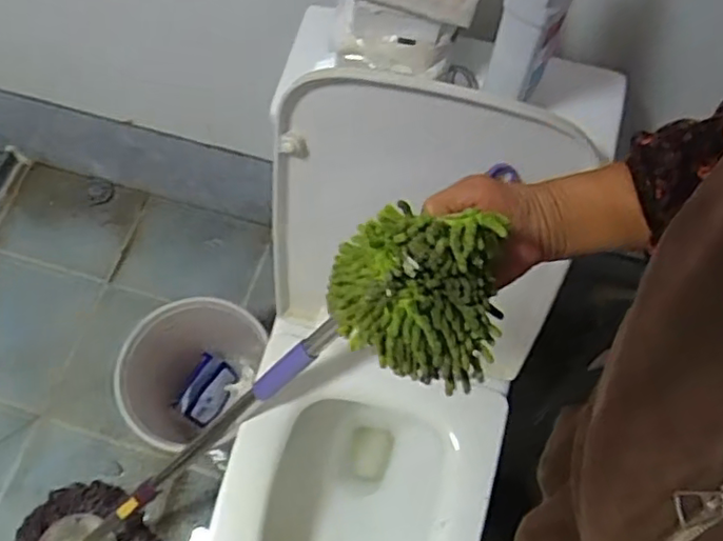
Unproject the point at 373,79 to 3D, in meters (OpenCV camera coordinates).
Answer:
(0.012, -0.186, 0.651)

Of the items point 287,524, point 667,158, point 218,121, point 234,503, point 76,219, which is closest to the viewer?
point 667,158

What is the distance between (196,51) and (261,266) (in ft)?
1.60

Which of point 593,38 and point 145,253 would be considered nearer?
point 593,38

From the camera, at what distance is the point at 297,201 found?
0.80 metres

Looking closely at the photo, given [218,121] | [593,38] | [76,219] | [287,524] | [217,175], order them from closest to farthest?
[593,38], [287,524], [218,121], [217,175], [76,219]

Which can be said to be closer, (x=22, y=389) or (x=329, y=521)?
(x=329, y=521)

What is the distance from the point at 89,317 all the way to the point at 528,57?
3.688 ft

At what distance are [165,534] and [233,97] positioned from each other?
819 mm

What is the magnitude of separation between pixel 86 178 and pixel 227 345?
1.838 ft

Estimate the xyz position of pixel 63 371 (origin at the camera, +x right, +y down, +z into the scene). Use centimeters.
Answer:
(-60.8, 20.5, 136.7)

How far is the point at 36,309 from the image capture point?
1.42 metres

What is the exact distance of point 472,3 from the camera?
58.5 centimetres

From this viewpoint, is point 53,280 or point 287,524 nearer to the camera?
point 287,524

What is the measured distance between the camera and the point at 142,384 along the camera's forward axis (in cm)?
126.4

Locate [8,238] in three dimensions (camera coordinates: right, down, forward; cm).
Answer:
(-78.2, -7.1, 148.6)

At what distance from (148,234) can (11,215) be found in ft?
1.07

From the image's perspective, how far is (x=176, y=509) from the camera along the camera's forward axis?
1.28 meters

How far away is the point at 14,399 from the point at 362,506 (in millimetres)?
759

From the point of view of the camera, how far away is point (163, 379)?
1.28 meters

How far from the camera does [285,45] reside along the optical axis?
1.12 metres

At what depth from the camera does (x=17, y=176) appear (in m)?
1.58

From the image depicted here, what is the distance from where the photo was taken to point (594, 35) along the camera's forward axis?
0.75 metres
